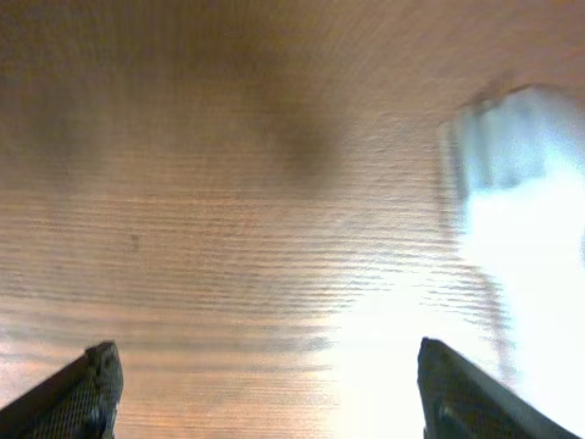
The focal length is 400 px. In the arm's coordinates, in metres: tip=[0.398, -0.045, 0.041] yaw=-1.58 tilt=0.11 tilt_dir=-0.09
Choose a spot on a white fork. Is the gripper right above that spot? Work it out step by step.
White fork: pixel (535, 162)
Spot straight below the gripper: (258, 271)
Offset right in the image ≈ 0.091 m
Offset up in the image ≈ 0.041 m
Image right, in the arm's axes = (cos(yaw), sin(yaw)) = (cos(-1.58), sin(-1.58)) = (-0.009, -1.000)
Image up, in the arm's axes = (-sin(yaw), cos(yaw)) = (1.000, -0.009)
Move = offset right × image right + offset up × image up = 0.091 × (-0.009, -1.000) + 0.041 × (1.000, -0.009) = (0.040, -0.091) m
New position = tip + move = (0.398, -0.045) + (0.040, -0.091) = (0.438, -0.136) m
Length of the move = √(0.040² + (-0.091)²) = 0.099 m
Lined up (within 0.02 m)? 0.099 ≥ 0.02, so no
